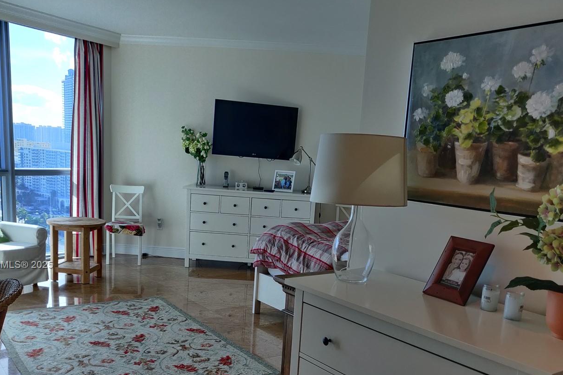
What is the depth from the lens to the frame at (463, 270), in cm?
191.5
